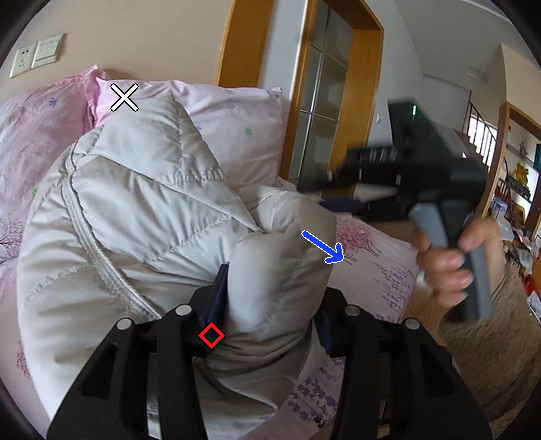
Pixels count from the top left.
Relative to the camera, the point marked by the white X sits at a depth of 28.2 centimeters.
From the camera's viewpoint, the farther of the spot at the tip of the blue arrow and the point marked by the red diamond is the spot at the tip of the blue arrow.
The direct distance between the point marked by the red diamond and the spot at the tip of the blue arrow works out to 37.7 centimeters.
